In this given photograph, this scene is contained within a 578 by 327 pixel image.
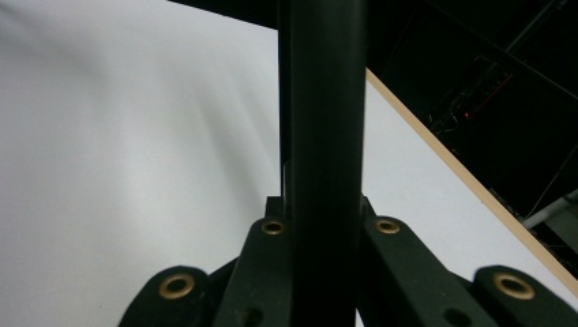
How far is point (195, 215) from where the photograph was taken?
7.92 inches

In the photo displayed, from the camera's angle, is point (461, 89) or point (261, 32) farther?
point (461, 89)

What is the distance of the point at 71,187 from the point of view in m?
0.181

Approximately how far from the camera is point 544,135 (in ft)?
4.397

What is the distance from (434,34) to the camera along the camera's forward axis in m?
1.435

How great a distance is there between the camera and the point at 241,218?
21.5 centimetres

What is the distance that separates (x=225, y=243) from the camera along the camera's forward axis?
19.6 centimetres

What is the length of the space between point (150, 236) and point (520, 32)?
2.032 m

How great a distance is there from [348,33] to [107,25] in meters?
0.371

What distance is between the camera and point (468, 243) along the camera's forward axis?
0.304 metres

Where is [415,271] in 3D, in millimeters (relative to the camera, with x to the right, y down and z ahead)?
(24, 21, 56)

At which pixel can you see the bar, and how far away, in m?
(321,116), 0.051 m

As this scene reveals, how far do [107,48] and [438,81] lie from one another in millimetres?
1554

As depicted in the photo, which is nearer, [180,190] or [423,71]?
[180,190]

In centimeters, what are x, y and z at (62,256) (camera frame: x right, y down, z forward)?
(-11.8, 4.9, 15.3)

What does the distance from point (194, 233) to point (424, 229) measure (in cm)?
22.1

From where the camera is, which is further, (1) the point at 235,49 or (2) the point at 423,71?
(2) the point at 423,71

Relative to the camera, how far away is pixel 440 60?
1457mm
